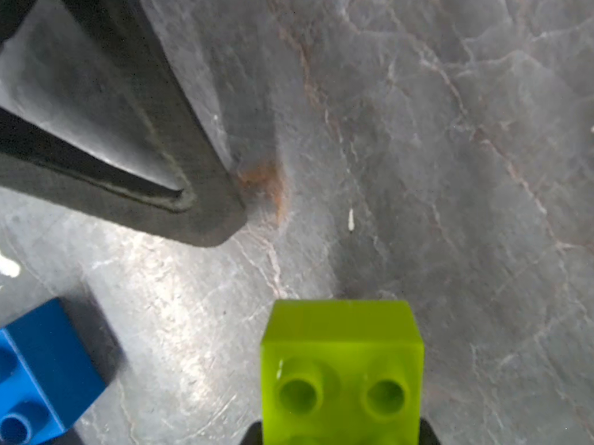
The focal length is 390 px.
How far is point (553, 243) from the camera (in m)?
0.11
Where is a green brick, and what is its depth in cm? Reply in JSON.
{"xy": [343, 351], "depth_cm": 7.4}
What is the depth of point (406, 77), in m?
0.11
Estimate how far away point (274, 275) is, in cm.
11.6
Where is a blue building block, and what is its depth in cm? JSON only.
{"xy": [12, 387], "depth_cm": 10.3}
